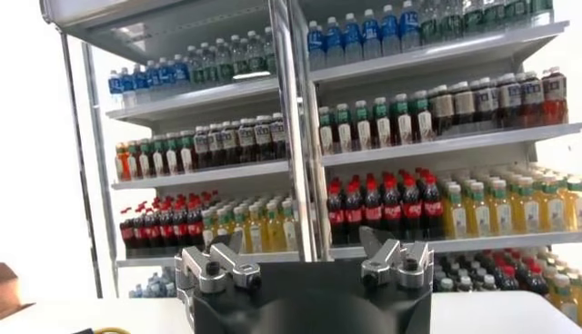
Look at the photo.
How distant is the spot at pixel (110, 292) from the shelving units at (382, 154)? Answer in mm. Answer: 2191 millimetres
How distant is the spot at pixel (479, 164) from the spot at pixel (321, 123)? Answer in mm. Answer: 764 millimetres
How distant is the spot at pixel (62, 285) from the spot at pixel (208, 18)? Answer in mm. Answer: 2281 millimetres
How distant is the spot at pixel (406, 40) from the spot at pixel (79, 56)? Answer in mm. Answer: 2182 millimetres
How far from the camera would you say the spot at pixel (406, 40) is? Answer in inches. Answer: It's 44.8 inches away.
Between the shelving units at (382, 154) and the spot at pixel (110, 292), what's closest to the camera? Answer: the shelving units at (382, 154)
